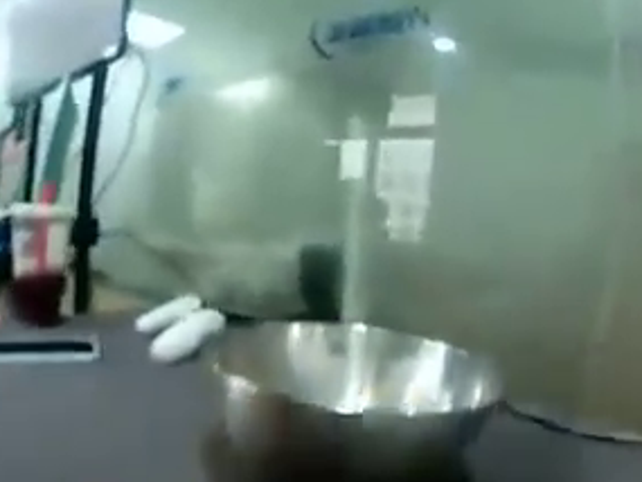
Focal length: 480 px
Prompt: What margin of depth does the spot at pixel (50, 154) have over the spot at pixel (269, 465)?
(A) 0.506 metres
(B) 0.123 metres
(C) 0.060 metres
(D) 0.249 metres
Response: (A)

Prompt: Determine whether the spot at pixel (181, 174) or the spot at pixel (442, 251) is closer to the camera.
(A) the spot at pixel (442, 251)
(B) the spot at pixel (181, 174)
Response: (A)

Prompt: From the camera, how far is the spot at pixel (444, 111)?
(A) 0.654 metres
(B) 0.354 metres
Response: (A)

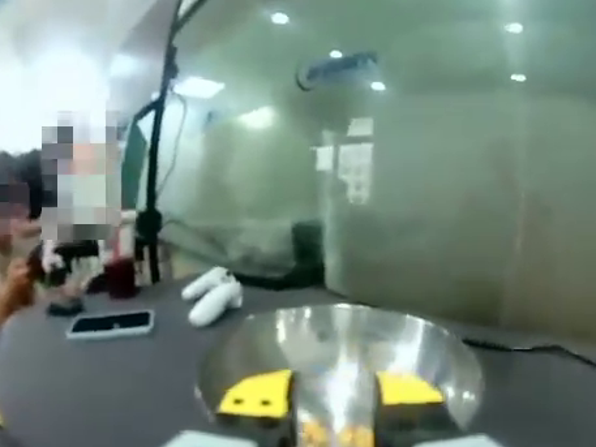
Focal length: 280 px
Prompt: What margin of depth does the spot at pixel (395, 297) have over the spot at pixel (510, 370)?
(A) 0.600 metres
(B) 0.294 metres
Response: (B)

Prompt: Determine whether the spot at pixel (295, 167) or the spot at pixel (504, 377) is closer to the camera.
(A) the spot at pixel (504, 377)
(B) the spot at pixel (295, 167)
Response: (A)

Prompt: From the camera, how far is the spot at pixel (320, 382)?
(A) 0.147 metres
(B) 0.213 metres
(C) 0.102 metres
(D) 0.307 metres
Response: (B)

